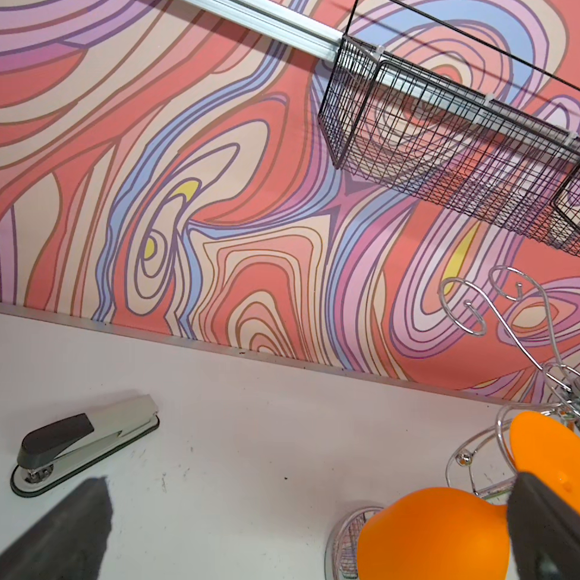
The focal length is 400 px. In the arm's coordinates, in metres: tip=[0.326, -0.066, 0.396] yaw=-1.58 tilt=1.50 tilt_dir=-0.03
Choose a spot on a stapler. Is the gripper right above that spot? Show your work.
Stapler: pixel (60, 448)
Where the gripper would land: below the image
Gap right in the image ≈ -0.136 m
Gap up in the image ≈ 0.214 m
Image right, in the arm's axes = (cos(yaw), sin(yaw)) = (cos(-1.58), sin(-1.58)) = (-0.009, -1.000)
Image up, in the arm's axes = (-sin(yaw), cos(yaw)) = (1.000, -0.009)
Move = gap right * image right + gap up * image up = -0.136 * (-0.009, -1.000) + 0.214 * (1.000, -0.009) = (0.215, 0.134) m
New position = tip + move = (0.326, -0.066) + (0.215, 0.134) = (0.541, 0.068) m
Distance to move = sqrt(0.215^2 + 0.134^2) = 0.253 m
Lined up (within 0.02 m)? 0.253 >= 0.02, so no
